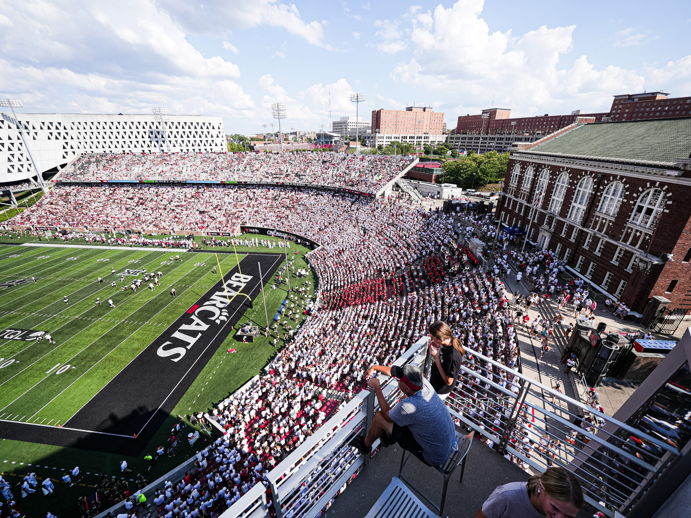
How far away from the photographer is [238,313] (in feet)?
88.0

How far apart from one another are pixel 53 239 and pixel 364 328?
53.8 metres

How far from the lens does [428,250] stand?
29216 mm

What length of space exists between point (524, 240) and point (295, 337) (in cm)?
2602

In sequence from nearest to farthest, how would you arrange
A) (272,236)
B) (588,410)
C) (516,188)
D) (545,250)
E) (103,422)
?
(588,410)
(103,422)
(545,250)
(516,188)
(272,236)

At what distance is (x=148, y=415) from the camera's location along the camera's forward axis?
1711cm

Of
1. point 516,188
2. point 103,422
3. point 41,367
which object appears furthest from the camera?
point 516,188

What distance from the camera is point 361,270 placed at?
30191mm

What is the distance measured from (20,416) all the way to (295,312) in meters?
17.6

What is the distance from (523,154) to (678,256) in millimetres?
20643

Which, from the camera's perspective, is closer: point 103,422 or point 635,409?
point 635,409

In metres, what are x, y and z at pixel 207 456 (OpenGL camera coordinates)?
(-6.55, -9.38, -14.03)

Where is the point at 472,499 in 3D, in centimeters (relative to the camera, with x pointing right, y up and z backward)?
(158, -298, -363)

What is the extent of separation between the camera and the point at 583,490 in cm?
381

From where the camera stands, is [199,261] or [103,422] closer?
[103,422]

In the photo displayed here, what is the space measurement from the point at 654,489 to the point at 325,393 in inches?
582

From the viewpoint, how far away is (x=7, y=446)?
15.4m

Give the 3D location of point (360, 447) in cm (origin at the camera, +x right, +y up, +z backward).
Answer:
(19, -225, -350)

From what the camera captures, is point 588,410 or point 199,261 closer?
point 588,410

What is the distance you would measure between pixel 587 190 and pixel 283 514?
31753 mm

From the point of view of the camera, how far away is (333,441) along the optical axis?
322cm

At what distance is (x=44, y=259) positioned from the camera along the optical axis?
3862cm

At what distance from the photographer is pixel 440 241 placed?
29.7m
